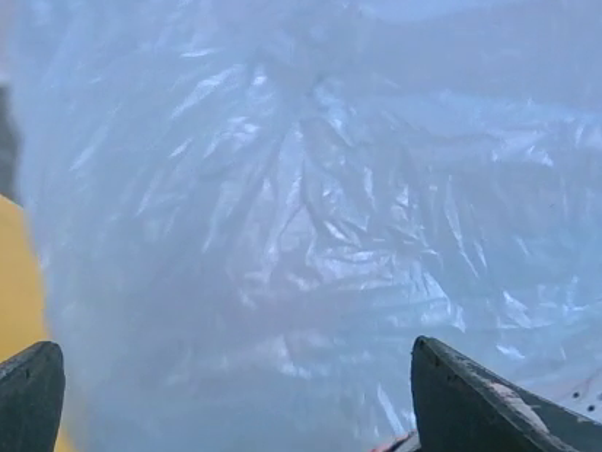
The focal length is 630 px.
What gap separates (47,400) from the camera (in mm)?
128

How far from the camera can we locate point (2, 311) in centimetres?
41.3

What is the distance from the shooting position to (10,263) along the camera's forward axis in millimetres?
400

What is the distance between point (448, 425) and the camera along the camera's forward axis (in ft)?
0.40

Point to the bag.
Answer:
(373, 187)

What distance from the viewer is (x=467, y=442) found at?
0.367ft
